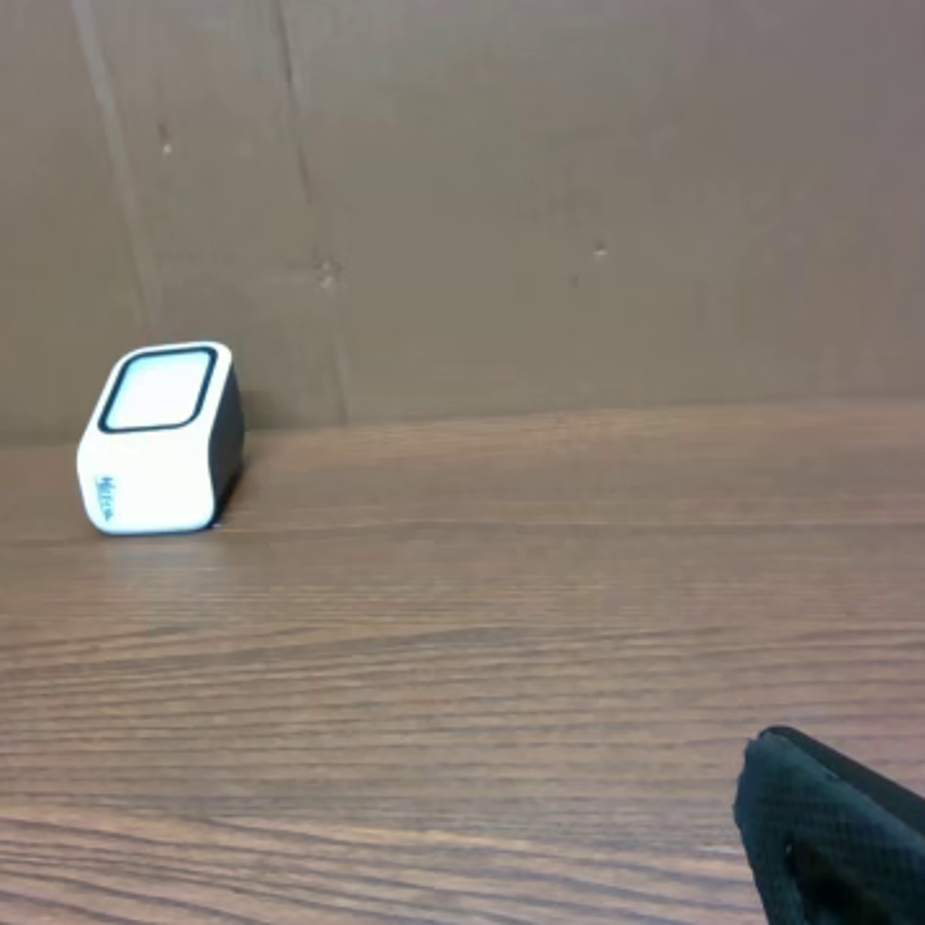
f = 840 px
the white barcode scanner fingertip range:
44 cm.
